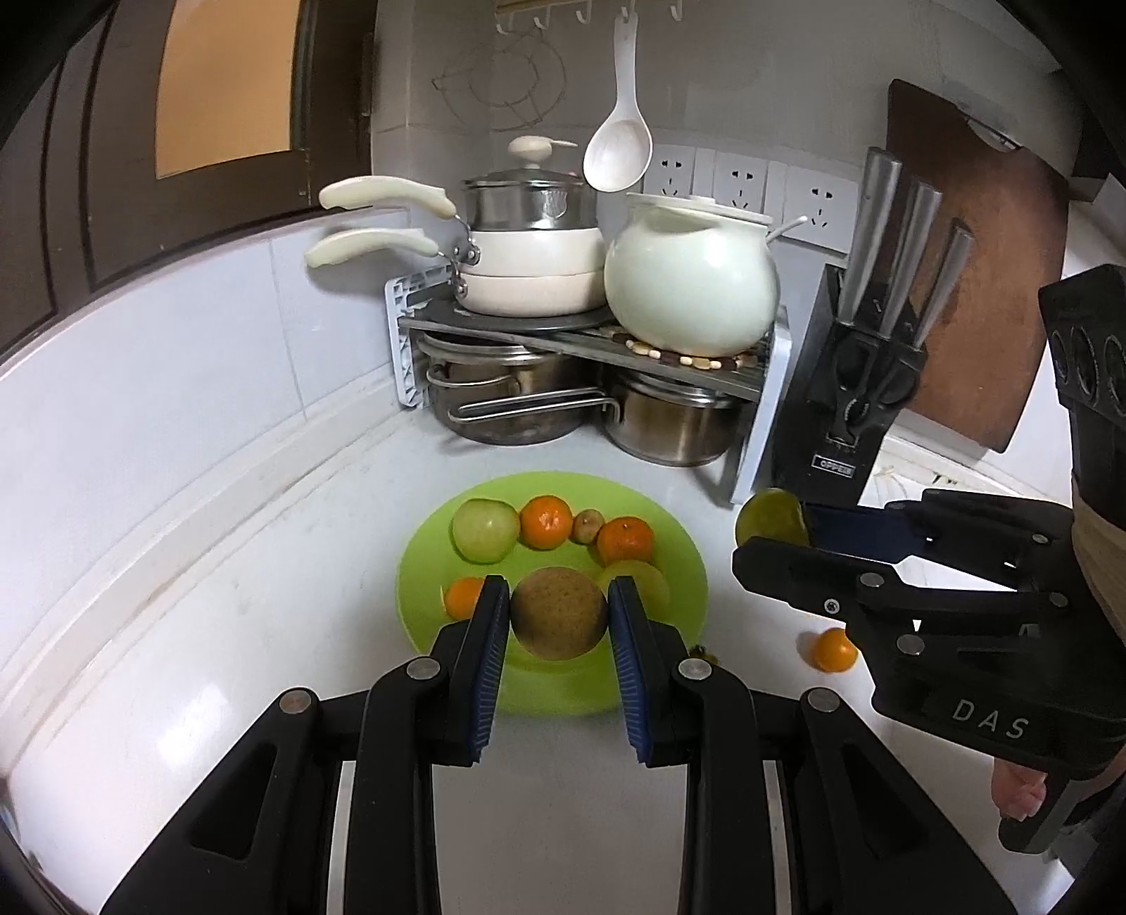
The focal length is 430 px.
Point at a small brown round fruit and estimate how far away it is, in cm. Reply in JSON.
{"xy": [561, 614], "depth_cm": 11.1}
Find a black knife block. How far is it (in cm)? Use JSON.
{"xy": [823, 455], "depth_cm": 33.4}
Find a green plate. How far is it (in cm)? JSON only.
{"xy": [584, 684], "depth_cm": 23.7}
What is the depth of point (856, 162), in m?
0.29
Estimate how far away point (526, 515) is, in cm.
32.3
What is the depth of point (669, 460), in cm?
43.6
